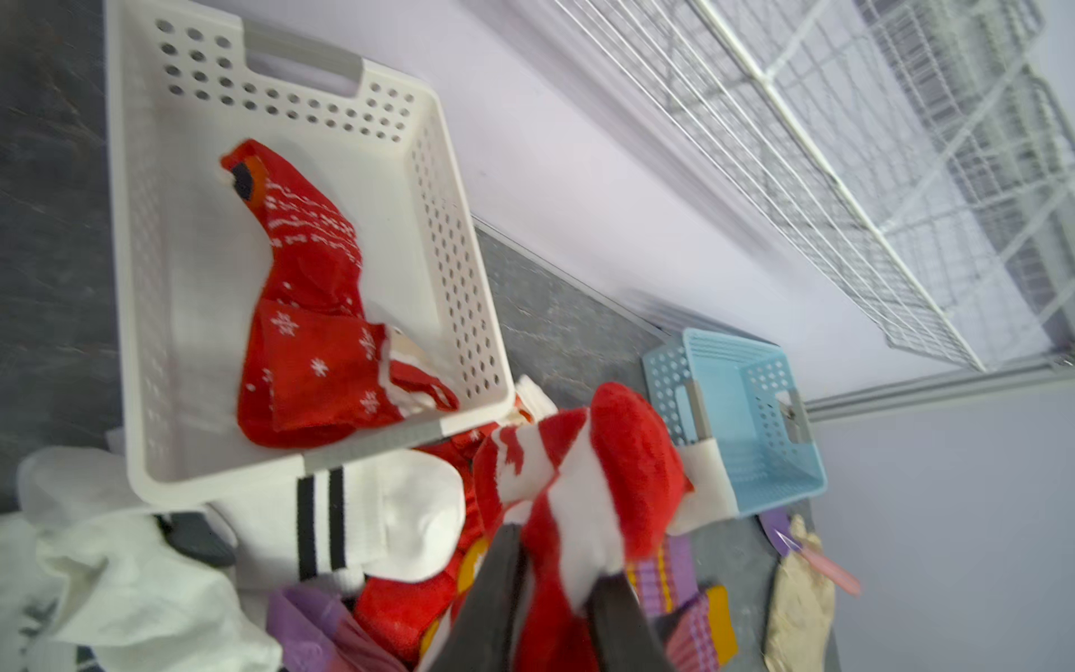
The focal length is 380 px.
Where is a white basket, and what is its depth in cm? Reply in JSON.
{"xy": [367, 145], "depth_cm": 37.2}
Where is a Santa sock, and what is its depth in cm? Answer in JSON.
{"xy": [337, 374], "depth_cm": 27.3}
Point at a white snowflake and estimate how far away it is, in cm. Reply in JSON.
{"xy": [281, 320], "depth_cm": 25.5}
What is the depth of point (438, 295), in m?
0.37
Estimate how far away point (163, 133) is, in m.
0.28
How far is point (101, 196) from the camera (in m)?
0.26
